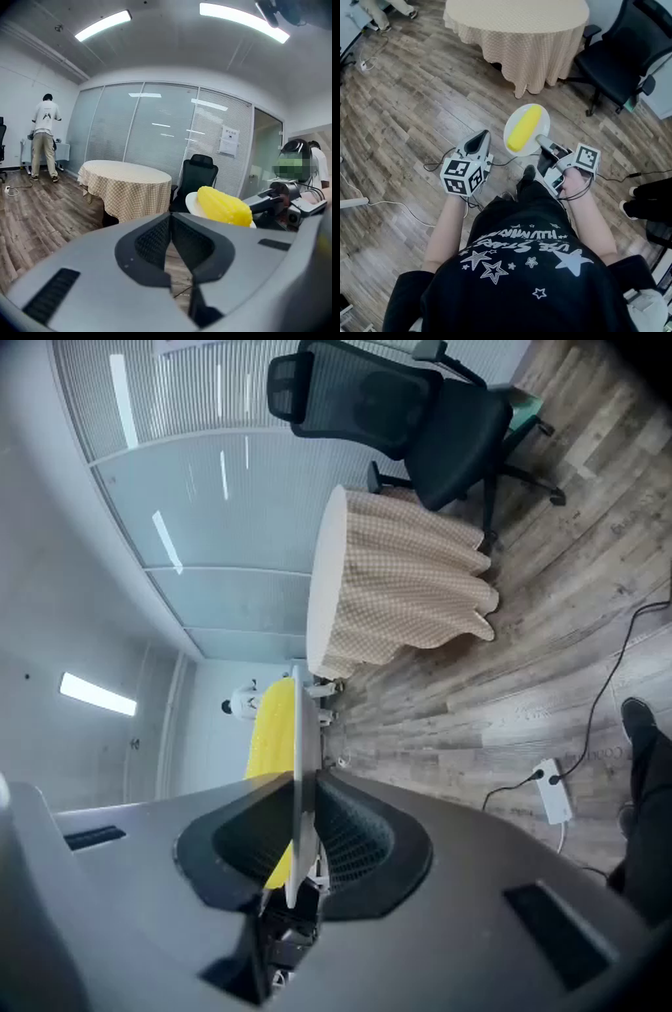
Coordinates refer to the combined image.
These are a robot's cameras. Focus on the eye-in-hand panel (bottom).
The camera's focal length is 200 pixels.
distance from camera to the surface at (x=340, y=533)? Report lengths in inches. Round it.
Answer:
24 inches
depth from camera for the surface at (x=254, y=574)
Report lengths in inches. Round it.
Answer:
62 inches
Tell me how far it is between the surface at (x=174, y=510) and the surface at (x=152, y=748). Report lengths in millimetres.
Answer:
3548 millimetres
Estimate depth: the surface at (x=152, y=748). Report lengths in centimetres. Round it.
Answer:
240 centimetres
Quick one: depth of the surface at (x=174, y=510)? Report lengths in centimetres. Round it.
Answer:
86 centimetres
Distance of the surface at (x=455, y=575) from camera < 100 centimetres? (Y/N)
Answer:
Y
